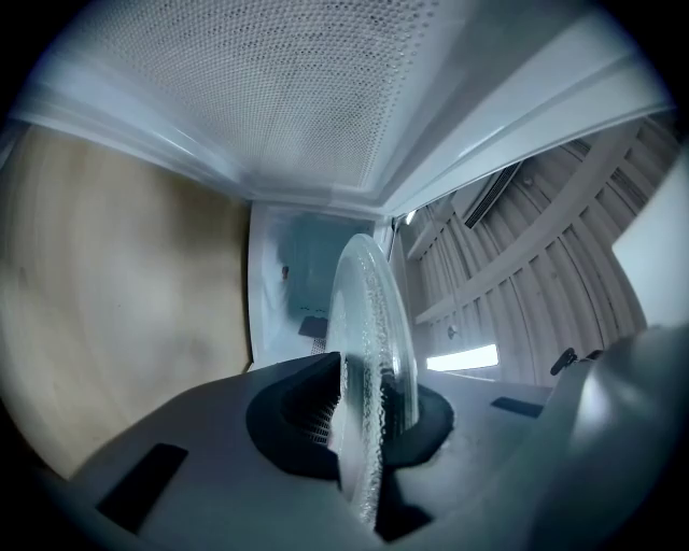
The distance separating the surface at x=324, y=128 and the surface at x=412, y=297 is roughly 381 cm.
Between the surface at x=324, y=128 and the surface at x=412, y=297, the object deeper in the scene is the surface at x=412, y=297.
The distance from the camera to the surface at x=482, y=217 comes out to 204 cm.
